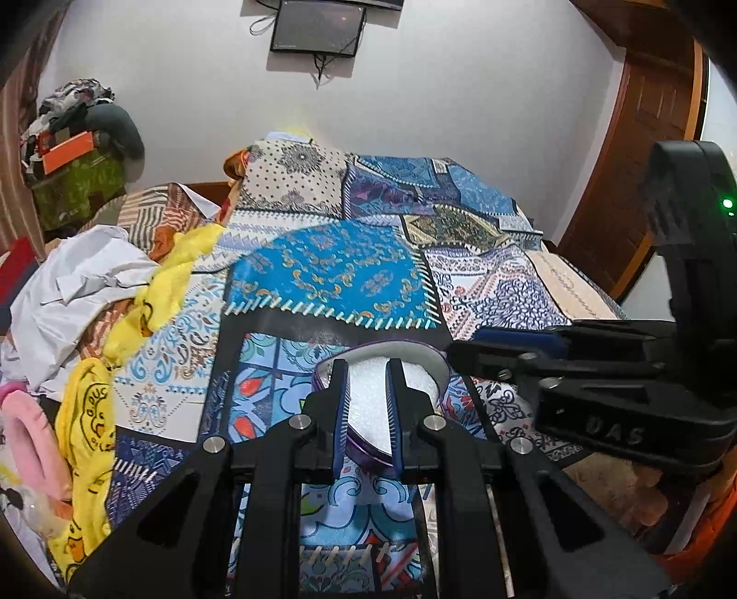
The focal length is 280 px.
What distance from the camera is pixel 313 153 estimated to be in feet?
1.869

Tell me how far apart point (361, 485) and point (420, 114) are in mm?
1584

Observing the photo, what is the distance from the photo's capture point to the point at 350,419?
16.7cm

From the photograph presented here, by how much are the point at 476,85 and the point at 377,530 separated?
1.772 meters

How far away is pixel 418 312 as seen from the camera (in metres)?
0.293

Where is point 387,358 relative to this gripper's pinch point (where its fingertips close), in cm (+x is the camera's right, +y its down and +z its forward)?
(1.4, 1.2, 8.5)

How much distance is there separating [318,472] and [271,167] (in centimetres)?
59.6

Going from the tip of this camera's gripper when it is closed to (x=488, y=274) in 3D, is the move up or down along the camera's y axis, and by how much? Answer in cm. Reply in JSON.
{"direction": "up", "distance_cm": 6.4}

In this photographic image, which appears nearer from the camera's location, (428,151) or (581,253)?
(428,151)

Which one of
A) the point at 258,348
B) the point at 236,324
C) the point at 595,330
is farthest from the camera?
the point at 236,324

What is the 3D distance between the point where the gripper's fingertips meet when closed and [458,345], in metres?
0.048

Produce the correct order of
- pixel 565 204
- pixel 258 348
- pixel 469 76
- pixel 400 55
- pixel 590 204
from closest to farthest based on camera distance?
pixel 258 348 < pixel 400 55 < pixel 469 76 < pixel 590 204 < pixel 565 204

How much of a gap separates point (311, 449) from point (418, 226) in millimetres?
461

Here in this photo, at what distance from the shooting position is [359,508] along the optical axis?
0.456 feet

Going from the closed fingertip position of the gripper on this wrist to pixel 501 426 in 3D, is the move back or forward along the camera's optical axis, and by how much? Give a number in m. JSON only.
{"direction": "forward", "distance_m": 0.034}

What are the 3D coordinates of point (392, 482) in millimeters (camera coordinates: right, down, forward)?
(15, 121, 157)

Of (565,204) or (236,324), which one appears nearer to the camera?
(236,324)

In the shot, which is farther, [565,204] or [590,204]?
[565,204]

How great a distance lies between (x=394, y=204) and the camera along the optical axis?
664mm

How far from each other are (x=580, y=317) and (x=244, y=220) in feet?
1.916

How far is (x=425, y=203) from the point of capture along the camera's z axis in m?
0.626

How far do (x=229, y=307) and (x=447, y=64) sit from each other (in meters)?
1.572

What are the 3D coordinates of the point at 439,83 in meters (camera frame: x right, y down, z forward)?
(0.370, -1.123, 1.145)

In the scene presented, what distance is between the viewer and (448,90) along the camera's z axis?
3.866 ft

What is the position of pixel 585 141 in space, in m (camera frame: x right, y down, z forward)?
(1.648, -1.184, 1.431)

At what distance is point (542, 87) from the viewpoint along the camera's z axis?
1152mm

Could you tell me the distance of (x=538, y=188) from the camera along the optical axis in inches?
67.06
